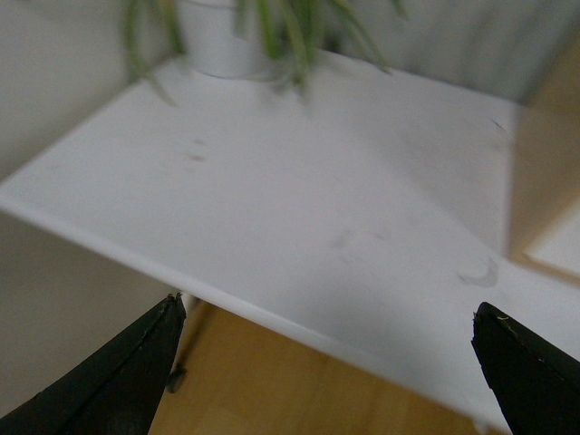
From the viewpoint of this photo, the white table at pixel (273,200) is 395mm away.
The spot at pixel (438,140) sits 504mm from the camera.
The spot at pixel (235,159) sits 436mm from the camera.
The distance of the white table at pixel (273,200) from the spot at pixel (438,140) is about 266mm.
Of the spot at pixel (255,298) and the spot at pixel (436,163), the more remote from the camera is the spot at pixel (436,163).
The spot at pixel (256,246) lies at roughly 351mm from the camera.
In this image, the depth of the spot at pixel (571,305) is roughly 332mm.
From the lens, the spot at pixel (393,269) is about 346mm away.
